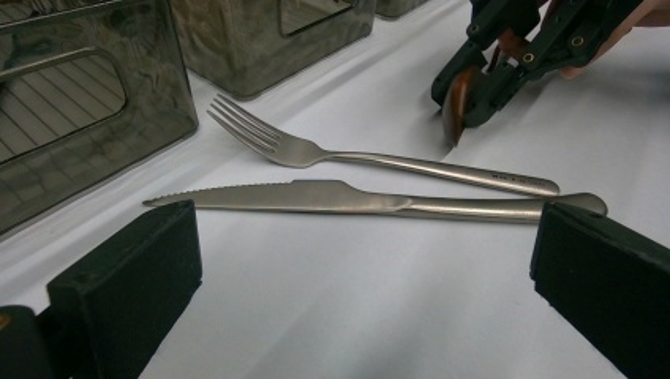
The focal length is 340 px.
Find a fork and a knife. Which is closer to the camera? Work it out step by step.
Fork: at (289, 150), depth ≈ 19.3 cm
Knife: at (310, 196), depth ≈ 17.2 cm
Depths: 17.2 < 19.3
Closer to the camera: knife
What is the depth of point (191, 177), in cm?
17.8
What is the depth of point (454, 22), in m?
0.327
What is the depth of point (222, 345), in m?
0.126
